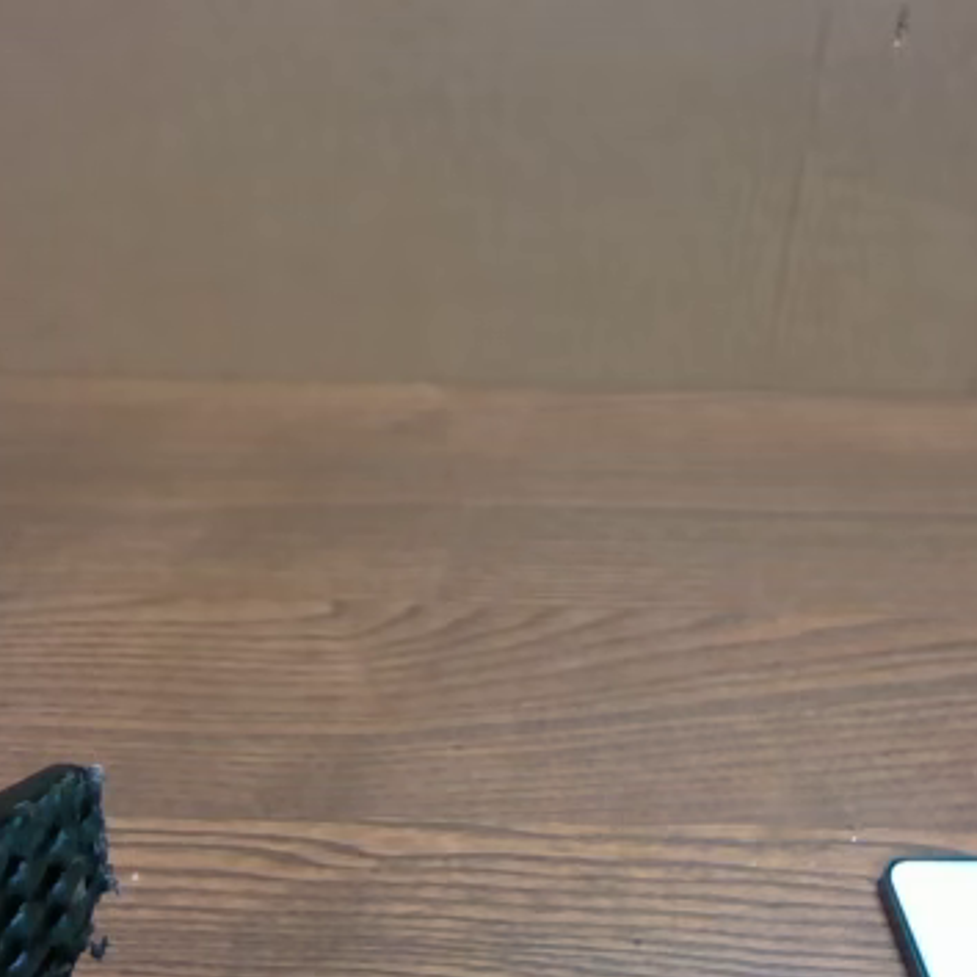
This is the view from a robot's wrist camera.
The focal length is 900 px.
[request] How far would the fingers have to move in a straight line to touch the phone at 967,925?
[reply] 22.9 cm
